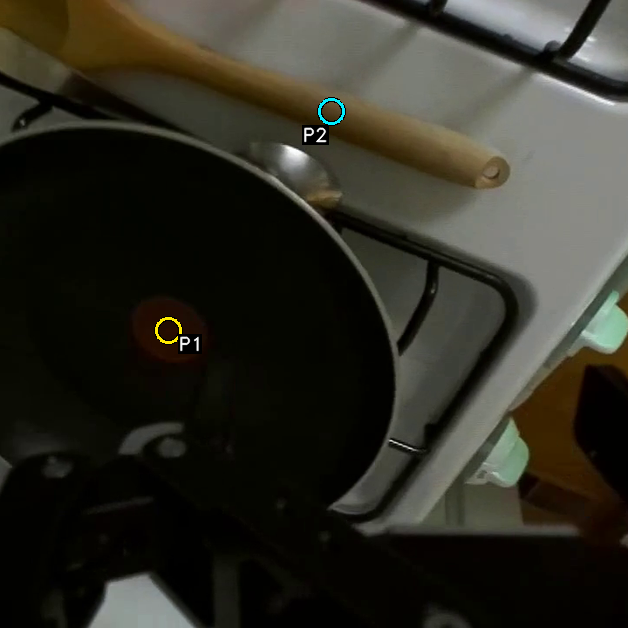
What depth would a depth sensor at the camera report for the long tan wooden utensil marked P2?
0.31 metres

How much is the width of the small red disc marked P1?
0.05 metres

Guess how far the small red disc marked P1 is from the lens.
0.37 metres

